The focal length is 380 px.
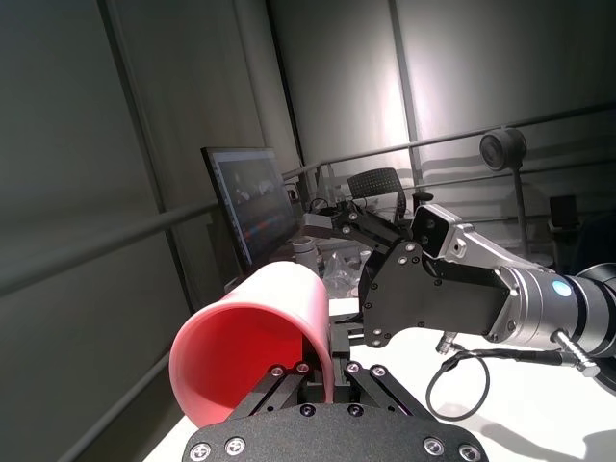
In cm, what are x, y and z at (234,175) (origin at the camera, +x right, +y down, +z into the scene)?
(-21.5, -16.7, 115.4)

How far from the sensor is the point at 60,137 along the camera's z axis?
101.4 centimetres

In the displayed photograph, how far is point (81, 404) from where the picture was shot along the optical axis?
0.938 metres

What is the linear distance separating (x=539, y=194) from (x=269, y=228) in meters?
2.484

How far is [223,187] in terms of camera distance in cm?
105.2

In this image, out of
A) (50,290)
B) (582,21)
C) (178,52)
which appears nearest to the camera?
(50,290)

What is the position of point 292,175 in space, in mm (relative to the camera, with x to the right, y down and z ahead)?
(-89, -382, 2641)

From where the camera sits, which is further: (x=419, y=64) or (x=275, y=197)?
(x=419, y=64)

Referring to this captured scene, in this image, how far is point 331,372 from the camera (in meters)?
0.141

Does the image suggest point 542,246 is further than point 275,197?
Yes

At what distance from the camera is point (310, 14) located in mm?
3003

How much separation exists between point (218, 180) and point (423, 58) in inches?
95.24

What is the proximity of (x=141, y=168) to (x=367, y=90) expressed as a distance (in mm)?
2223

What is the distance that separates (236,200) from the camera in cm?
110.8

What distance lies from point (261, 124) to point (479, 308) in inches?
97.53

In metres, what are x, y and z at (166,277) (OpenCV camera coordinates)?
(-0.490, 0.167, 1.328)

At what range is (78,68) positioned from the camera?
1111 millimetres

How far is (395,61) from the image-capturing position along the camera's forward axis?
2.909 m

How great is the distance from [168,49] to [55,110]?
74.9 centimetres

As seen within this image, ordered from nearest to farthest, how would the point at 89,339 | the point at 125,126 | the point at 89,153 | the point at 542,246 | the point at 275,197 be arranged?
the point at 89,339 → the point at 89,153 → the point at 125,126 → the point at 275,197 → the point at 542,246

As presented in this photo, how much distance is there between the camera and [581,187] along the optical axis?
9.073ft

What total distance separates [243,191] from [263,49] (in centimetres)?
205.1

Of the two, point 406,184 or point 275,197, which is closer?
point 275,197
